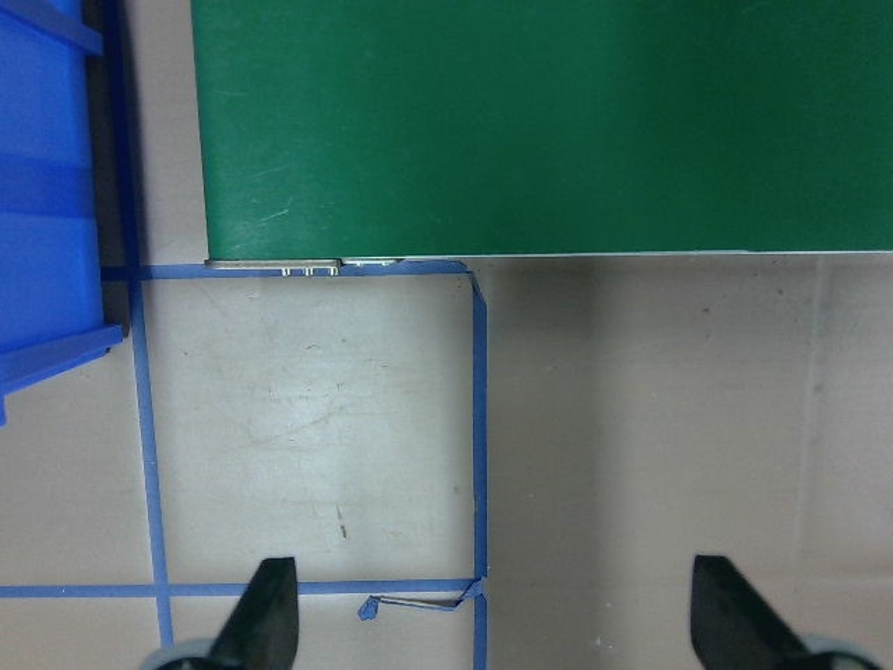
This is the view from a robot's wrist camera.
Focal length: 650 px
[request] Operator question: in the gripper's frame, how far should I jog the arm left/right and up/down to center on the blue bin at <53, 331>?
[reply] 25.4 cm left, 3.5 cm up
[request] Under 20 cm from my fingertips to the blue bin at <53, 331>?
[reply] no
